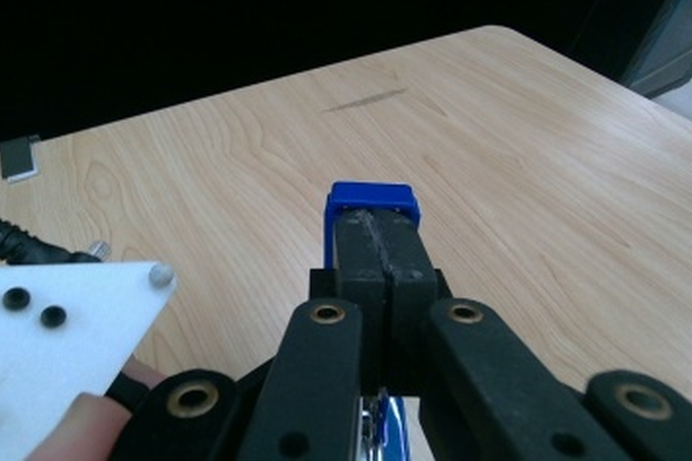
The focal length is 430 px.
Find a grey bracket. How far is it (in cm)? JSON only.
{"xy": [18, 157], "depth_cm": 31.8}
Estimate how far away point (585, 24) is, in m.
1.267
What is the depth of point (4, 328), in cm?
7.7
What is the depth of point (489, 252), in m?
0.272
